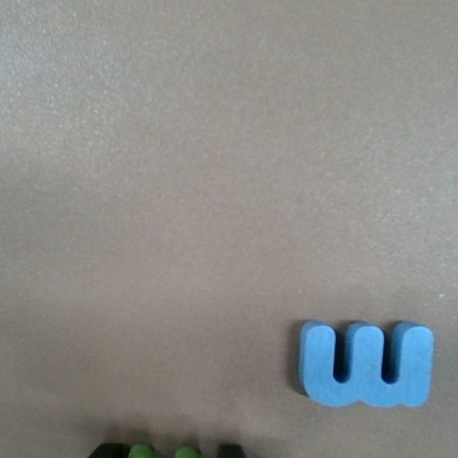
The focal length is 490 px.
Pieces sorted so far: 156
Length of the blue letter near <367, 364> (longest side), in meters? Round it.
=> 0.04 metres.
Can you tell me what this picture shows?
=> A chunky blue letter, shaped like a rounded "m" or "w" depending on which way up it is, lies on a plain greyish-brown surface.
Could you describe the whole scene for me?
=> A plain, slightly speckled greyish-brown surface fills almost the whole view. A thick blue letter with rounded ends sits toward the lower right, and the green and black tips of what is probably the gripper poke in at the bottom edge. The rest of the surface is bare.
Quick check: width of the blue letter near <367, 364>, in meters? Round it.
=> 0.02 metres.
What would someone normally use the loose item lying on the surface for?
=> Learning letters and spelling words
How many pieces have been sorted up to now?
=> 156 pieces
